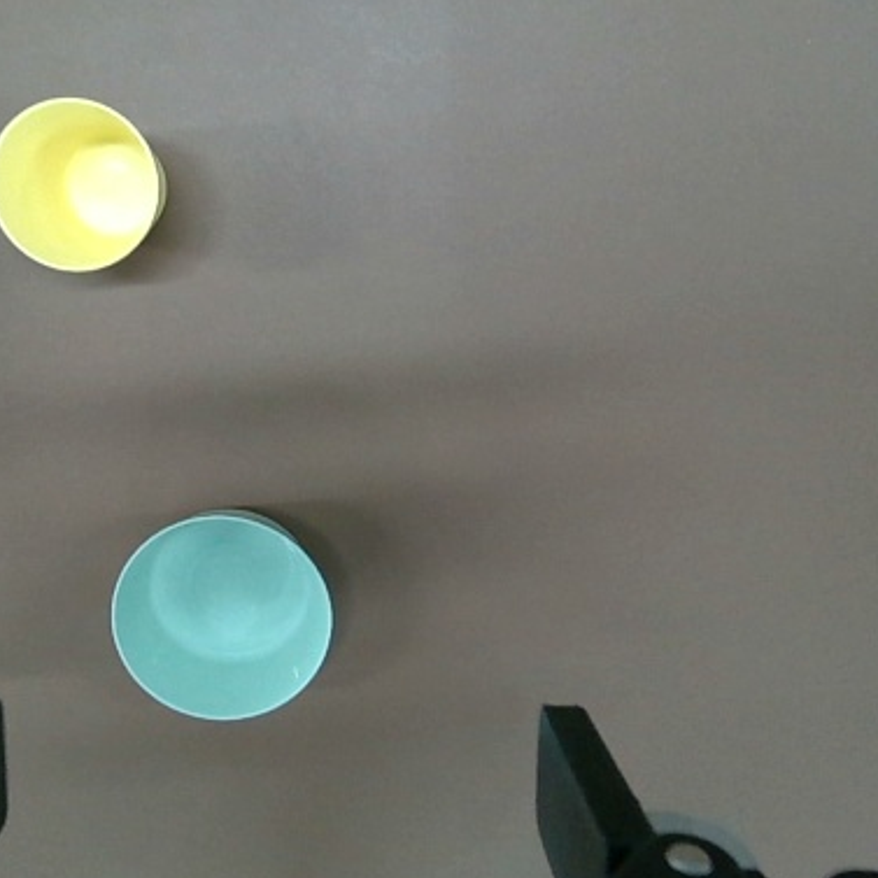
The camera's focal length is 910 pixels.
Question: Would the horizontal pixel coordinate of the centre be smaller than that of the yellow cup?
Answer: no

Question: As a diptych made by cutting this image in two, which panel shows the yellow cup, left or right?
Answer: left

